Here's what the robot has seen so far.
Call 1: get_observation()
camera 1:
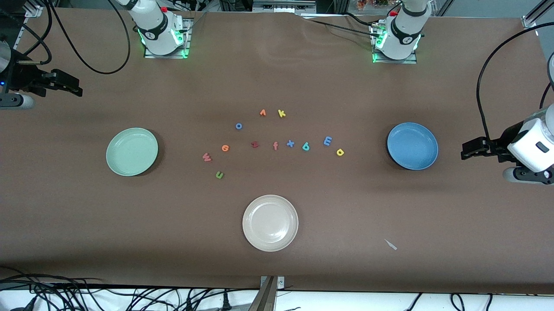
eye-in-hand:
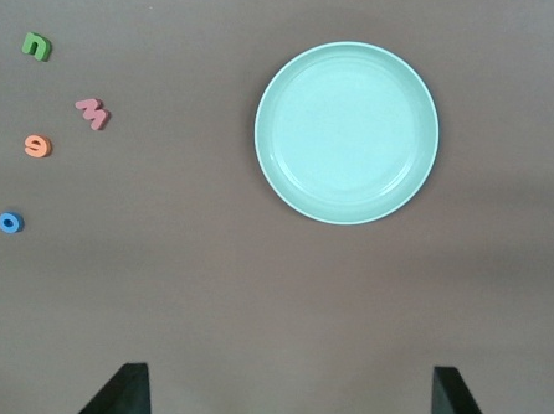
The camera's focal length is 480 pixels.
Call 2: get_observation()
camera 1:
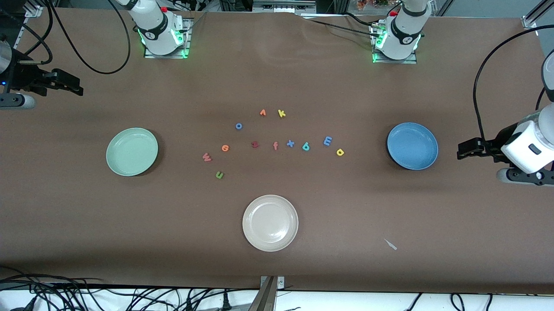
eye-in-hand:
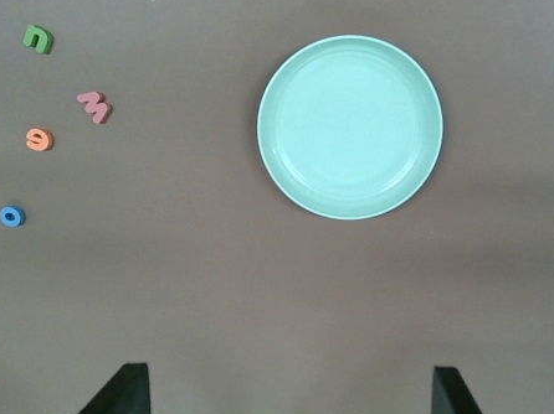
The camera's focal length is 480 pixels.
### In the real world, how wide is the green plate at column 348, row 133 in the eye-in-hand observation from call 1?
7.8 inches

